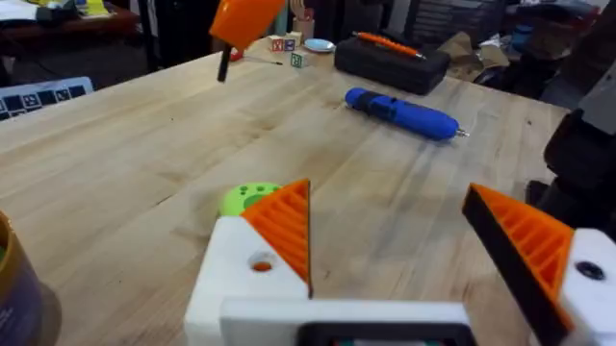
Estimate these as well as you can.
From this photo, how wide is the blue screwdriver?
4 cm
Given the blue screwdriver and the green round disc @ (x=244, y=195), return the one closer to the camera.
the green round disc
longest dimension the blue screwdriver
23 cm
